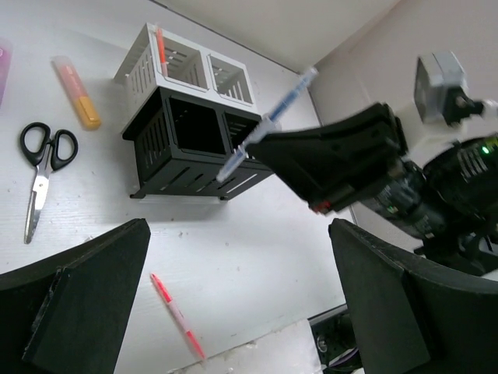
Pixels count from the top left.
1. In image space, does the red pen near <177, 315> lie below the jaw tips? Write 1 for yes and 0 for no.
1
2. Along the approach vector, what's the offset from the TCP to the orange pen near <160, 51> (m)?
0.339 m
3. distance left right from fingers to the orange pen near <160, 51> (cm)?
left 12.0 cm
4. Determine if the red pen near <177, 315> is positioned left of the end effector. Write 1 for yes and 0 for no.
1
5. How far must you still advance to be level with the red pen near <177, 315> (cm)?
4.9 cm
